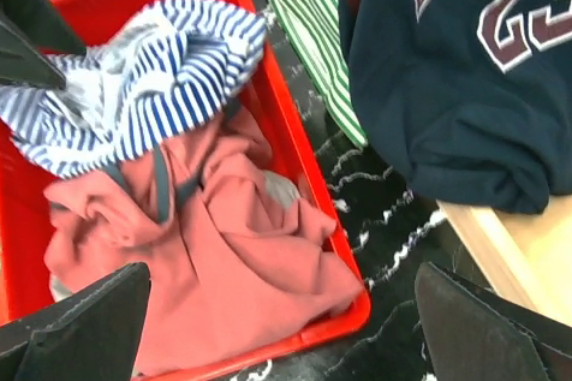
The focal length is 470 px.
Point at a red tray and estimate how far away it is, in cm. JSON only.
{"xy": [96, 9], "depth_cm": 52.4}
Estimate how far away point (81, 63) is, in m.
0.460
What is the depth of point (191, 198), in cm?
38.3
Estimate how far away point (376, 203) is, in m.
0.479
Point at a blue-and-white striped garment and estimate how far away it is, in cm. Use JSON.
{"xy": [188, 52], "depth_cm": 40.5}
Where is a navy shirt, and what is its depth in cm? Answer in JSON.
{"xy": [481, 24], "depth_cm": 42.9}
